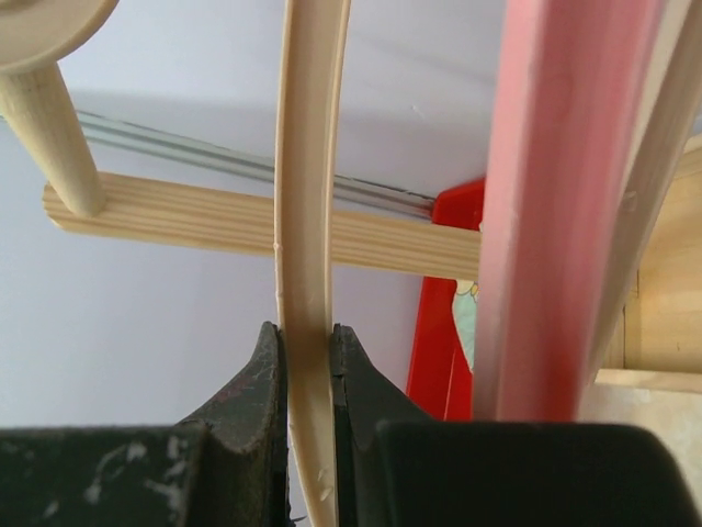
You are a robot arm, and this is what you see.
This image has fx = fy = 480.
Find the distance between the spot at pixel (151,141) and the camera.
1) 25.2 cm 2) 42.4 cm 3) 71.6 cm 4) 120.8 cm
3)
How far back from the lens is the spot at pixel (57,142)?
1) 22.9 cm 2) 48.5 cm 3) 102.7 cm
1)
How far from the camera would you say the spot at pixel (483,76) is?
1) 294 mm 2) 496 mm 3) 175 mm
2)
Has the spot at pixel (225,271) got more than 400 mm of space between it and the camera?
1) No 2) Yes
2)
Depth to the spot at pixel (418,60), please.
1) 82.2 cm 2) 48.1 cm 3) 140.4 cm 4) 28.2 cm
2)
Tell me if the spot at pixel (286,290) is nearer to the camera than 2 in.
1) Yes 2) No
2)
